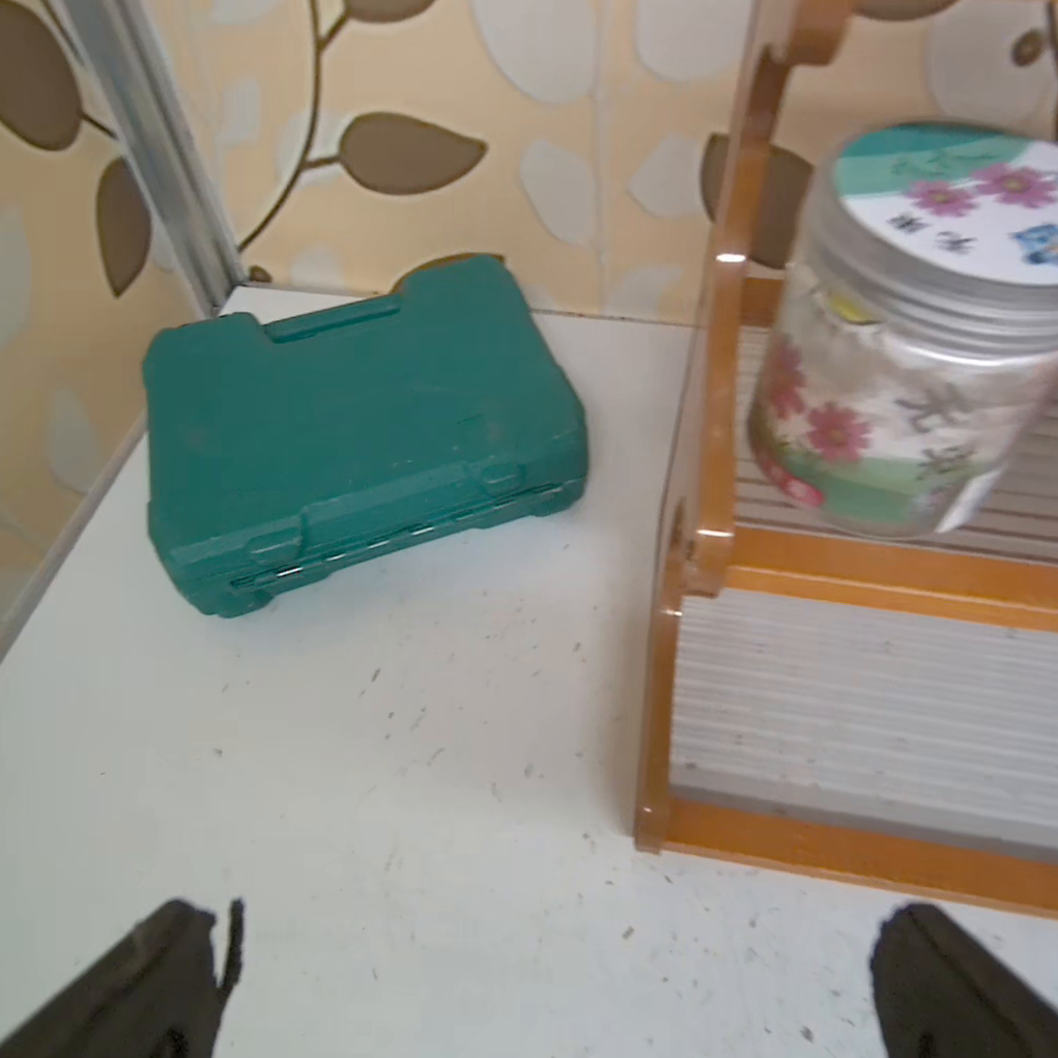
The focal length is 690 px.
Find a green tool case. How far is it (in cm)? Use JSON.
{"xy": [383, 424], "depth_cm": 39.4}
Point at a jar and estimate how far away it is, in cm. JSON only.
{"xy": [964, 264], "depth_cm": 16.3}
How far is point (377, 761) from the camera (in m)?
0.342
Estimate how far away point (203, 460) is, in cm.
37.8
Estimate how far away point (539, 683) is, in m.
0.365
